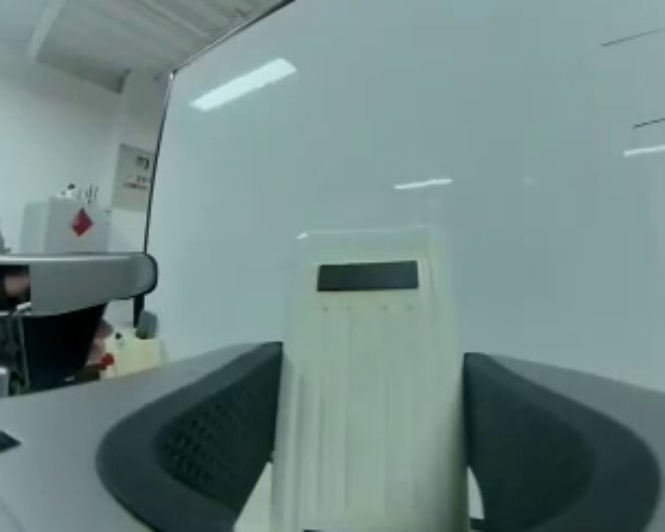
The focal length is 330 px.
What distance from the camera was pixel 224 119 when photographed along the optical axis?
0.618 metres

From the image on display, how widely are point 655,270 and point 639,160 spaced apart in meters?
0.109

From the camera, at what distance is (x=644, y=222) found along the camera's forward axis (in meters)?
0.230

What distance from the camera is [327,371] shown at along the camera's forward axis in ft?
0.372

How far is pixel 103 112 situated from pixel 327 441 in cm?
294.3

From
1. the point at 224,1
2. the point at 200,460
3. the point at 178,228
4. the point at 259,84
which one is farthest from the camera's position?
the point at 224,1

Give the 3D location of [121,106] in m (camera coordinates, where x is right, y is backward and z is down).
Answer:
(-1.693, -2.207, -1.143)

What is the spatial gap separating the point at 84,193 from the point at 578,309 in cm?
279.3

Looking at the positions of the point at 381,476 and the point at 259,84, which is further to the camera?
the point at 259,84

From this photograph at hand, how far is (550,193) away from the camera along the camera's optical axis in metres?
0.286

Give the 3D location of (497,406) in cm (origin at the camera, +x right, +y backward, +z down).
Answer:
(4.4, -8.5, 4.1)

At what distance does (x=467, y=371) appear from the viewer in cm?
10.2

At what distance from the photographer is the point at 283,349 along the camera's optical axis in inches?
4.68

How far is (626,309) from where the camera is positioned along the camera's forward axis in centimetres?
24.5

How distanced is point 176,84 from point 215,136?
12.86 inches

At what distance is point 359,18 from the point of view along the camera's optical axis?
0.430m

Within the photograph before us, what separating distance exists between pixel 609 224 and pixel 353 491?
1.040ft

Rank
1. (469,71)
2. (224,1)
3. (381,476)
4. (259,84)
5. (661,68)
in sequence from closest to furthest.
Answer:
(381,476) → (661,68) → (469,71) → (259,84) → (224,1)

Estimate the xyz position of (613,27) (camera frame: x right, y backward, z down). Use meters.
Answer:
(0.307, -0.220, -0.249)

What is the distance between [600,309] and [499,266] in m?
0.111

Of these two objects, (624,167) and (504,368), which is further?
(624,167)

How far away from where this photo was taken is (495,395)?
0.086 meters

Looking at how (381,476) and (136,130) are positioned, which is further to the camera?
(136,130)
